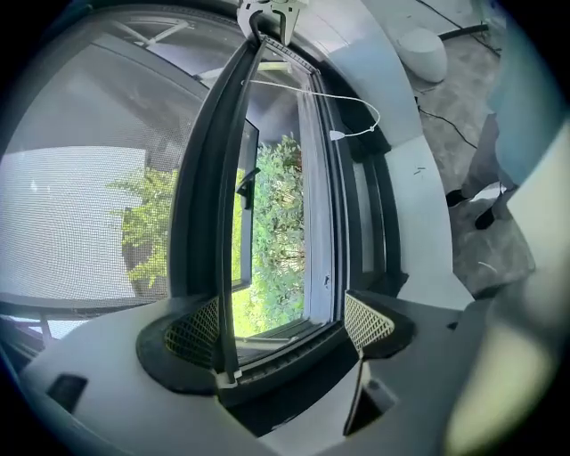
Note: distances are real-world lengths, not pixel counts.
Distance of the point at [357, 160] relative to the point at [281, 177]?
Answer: 16.0 in
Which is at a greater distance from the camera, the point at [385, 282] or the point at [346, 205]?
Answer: the point at [385, 282]
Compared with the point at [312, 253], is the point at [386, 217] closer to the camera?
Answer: no
